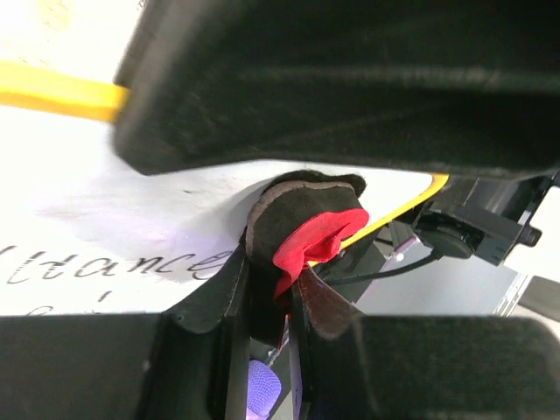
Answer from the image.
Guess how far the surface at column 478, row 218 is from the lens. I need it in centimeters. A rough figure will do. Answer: Roughly 24 cm
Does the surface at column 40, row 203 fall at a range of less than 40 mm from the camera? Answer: No
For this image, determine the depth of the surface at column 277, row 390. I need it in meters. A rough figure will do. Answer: Roughly 0.31 m
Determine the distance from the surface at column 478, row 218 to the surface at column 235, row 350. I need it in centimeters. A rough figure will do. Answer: Roughly 23 cm
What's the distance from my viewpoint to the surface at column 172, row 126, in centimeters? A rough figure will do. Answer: Roughly 6 cm
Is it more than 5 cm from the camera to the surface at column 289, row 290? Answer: Yes
